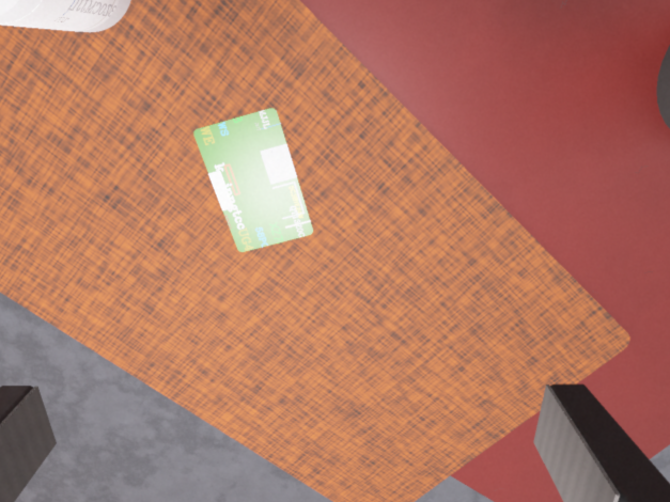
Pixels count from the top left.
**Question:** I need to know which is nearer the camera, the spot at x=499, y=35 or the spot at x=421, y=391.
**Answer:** The spot at x=499, y=35.

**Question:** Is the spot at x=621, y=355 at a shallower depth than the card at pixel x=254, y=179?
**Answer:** Nope.

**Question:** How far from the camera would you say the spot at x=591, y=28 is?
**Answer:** About 0.267 metres.

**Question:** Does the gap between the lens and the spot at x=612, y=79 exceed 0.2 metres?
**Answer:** Yep.

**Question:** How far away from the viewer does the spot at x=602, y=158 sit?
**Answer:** About 0.297 metres.

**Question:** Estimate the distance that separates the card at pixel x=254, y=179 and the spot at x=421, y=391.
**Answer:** About 0.213 metres.

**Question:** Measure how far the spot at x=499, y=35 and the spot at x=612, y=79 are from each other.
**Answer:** About 0.076 metres.

